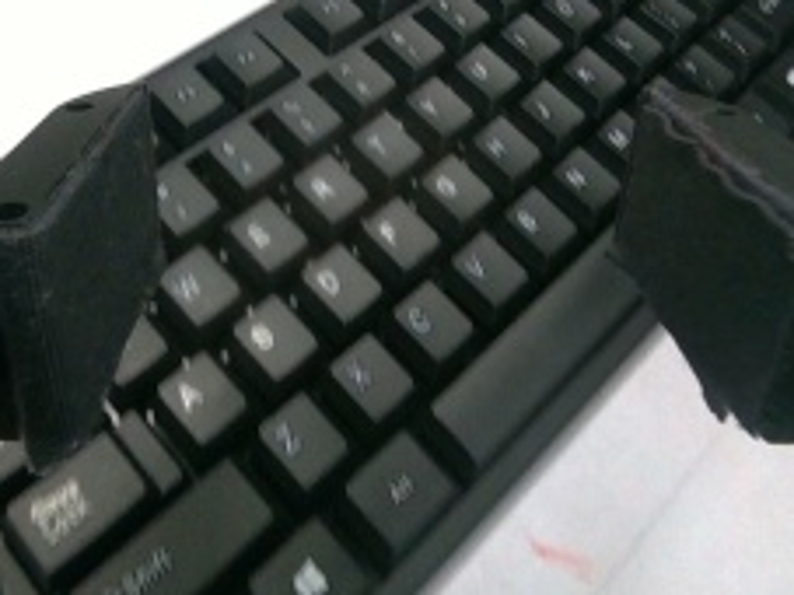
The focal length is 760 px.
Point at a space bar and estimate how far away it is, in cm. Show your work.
Position in the image: (568, 323)
Endpoints: (507, 329), (561, 383)
Size in pixels = sqrt((561 - 507)^2 + (383 - 329)^2) = 76 px
Physical size ≈ 1.6 cm
Distance = focal length * physical size / size in pixels = 760 * 1.6 / 76 = 16.0 cm
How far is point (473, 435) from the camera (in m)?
0.15
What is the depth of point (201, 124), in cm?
18.0
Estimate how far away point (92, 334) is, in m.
0.09
